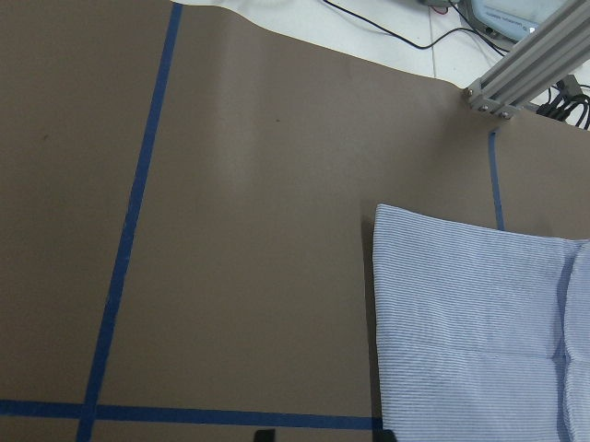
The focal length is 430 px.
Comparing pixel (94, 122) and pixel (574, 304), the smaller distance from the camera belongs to pixel (94, 122).
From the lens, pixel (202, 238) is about fifteen inches away.
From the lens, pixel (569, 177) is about twenty-two inches away.
